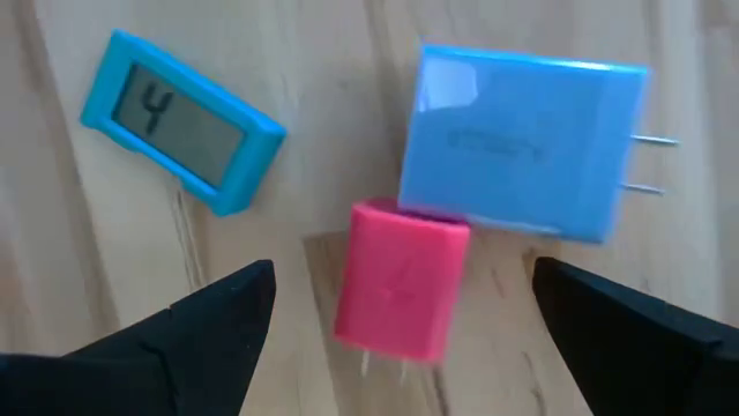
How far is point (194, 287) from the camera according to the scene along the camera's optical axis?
0.489 feet

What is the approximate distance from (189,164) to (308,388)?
9.5cm

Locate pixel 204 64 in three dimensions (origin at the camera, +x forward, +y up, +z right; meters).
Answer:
(0.136, 0.052, -0.063)

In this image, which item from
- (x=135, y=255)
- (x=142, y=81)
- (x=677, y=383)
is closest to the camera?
(x=677, y=383)

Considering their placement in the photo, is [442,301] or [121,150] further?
[121,150]

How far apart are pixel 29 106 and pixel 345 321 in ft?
0.519

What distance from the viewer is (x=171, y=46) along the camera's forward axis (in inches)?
5.39

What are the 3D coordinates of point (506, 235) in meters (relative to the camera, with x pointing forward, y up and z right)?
(0.126, -0.009, 0.043)

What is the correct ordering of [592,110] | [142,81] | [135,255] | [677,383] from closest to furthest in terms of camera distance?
[677,383] → [592,110] → [142,81] → [135,255]

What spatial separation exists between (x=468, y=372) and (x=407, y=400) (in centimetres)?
2.6

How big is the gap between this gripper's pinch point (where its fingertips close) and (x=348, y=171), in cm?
4.4

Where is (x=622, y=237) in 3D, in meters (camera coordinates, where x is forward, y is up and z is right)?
(0.120, -0.009, 0.079)

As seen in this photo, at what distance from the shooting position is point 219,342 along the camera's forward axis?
75mm

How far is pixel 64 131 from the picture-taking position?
149mm

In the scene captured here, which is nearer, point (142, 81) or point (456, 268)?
point (456, 268)

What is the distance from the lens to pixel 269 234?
140 mm

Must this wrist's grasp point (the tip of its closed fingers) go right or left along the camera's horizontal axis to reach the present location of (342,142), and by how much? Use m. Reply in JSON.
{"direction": "left", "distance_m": 0.023}

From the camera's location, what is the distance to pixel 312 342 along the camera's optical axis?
144 millimetres

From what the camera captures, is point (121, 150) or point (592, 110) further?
point (121, 150)

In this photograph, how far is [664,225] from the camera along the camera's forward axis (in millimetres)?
117

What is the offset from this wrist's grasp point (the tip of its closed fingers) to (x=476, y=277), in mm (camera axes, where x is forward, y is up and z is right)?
(20, -6, 24)

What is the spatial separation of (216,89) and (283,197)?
43 mm

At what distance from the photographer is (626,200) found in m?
0.118

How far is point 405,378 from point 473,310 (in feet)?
0.121

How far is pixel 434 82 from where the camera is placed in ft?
0.320

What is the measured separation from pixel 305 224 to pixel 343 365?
56 mm

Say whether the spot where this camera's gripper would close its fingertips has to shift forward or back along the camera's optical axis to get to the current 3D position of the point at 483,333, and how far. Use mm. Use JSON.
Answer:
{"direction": "forward", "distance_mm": 23}
